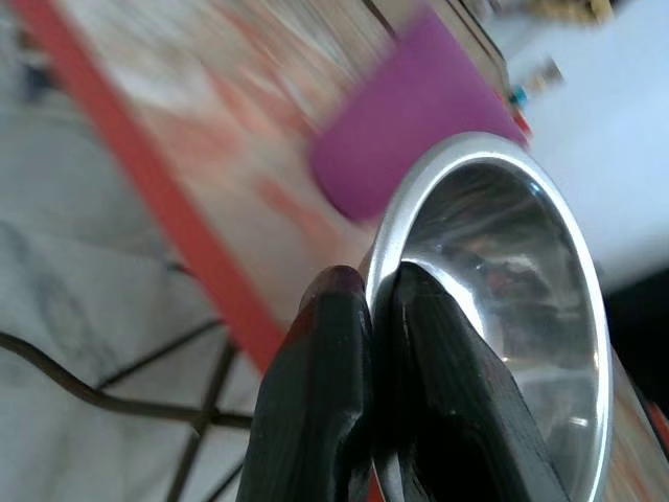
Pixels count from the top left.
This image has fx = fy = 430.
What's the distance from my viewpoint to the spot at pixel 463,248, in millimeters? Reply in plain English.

From the viewpoint of this photo, the spot at pixel 463,248 is 156 millimeters away.

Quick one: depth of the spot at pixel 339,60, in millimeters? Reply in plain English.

Seen from the camera, the spot at pixel 339,60 lies at a depth of 382 millimeters.

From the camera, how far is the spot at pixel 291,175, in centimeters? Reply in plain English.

From the viewpoint of this photo, the spot at pixel 291,175 is 19.1 centimeters away.

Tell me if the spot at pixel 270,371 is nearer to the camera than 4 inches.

Yes

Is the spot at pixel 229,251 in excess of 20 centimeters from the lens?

No

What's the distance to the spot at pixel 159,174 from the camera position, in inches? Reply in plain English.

The spot at pixel 159,174 is at a depth of 5.6 inches.

